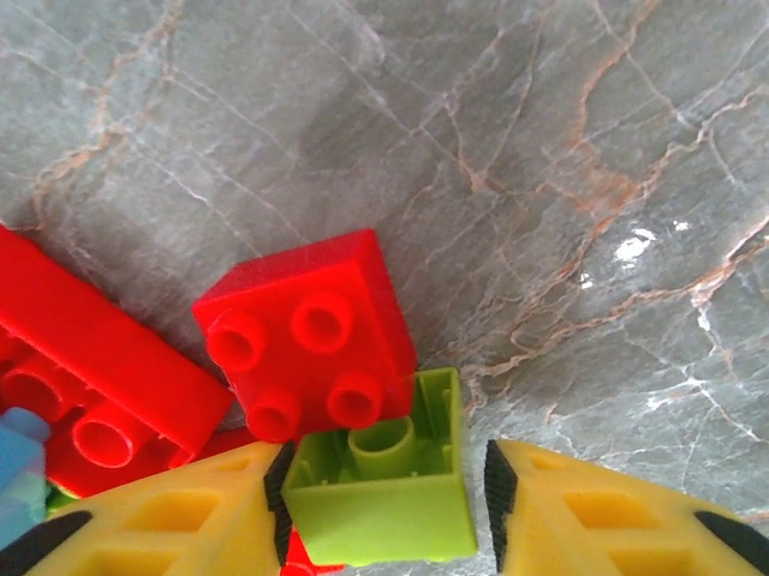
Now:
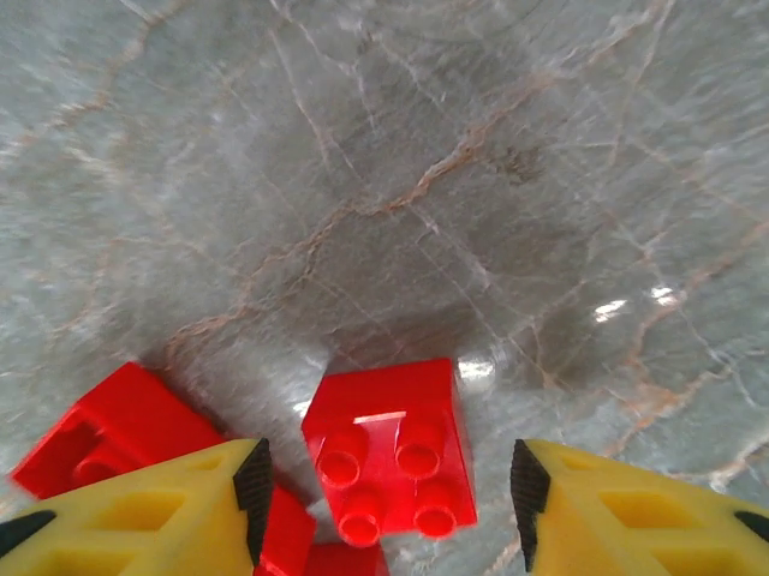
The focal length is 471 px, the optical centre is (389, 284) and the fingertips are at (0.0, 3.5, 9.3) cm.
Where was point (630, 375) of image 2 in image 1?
[577, 160]
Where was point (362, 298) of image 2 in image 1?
[237, 98]
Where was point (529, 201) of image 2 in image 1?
out of view
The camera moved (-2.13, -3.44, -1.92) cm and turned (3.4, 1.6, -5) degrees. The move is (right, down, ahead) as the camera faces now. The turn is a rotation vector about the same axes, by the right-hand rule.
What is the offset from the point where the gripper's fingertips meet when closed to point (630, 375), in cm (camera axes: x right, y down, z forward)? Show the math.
Same point in image 1: (577, 160)
Lens distortion: small
Without the rotation = (577, 160) rotated by (-3.4, -1.6, 5) degrees = (568, 206)
Disparity in y = 206 - 375 = -169 px
Pixels from centre = 206 - 284 = -78 px
Depth = (focal length × move down - pixels from centre × move ahead) / disparity = (471 × (-3.44) - (-78) × (-1.92)) / (-169) = (-1620.24 - 149.76) / (-169) = -1770 / (-169) = 10.5 cm
Right of the camera = (x - centre x) × depth / focal length = (630 - 389) × 10.5 / 471 = 5.4 cm
Down from the camera = (y - centre y) × depth / focal length = (375 - 284) × 10.5 / 471 = 2.0 cm
From the fingertips = (right, down, depth) - fingertips = (5.4, 2.0, 10.5) - (0.0, 3.5, 9.3) = (5.4, -1.5, 1.2) cm
Between the fingers? no
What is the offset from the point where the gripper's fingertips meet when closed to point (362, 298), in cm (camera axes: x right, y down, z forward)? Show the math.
Same point in image 1: (237, 98)
Lens distortion: small
Without the rotation = (237, 98) rotated by (-3.4, -1.6, 5) degrees = (241, 115)
Disparity in y = 115 - 298 = -183 px
Pixels from centre = 115 - 284 = -169 px
Depth = (focal length × move down - pixels from centre × move ahead) / disparity = (471 × (-3.44) - (-169) × (-1.92)) / (-183) = (-1620.24 - 324.48) / (-183) = -1944.72 / (-183) = 10.6 cm
Right of the camera = (x - centre x) × depth / focal length = (362 - 389) × 10.6 / 471 = -0.6 cm
Down from the camera = (y - centre y) × depth / focal length = (298 - 284) × 10.6 / 471 = 0.3 cm
From the fingertips = (right, down, depth) - fingertips = (-0.6, 0.3, 10.6) - (0.0, 3.5, 9.3) = (-0.6, -3.2, 1.3) cm
Between the fingers? no
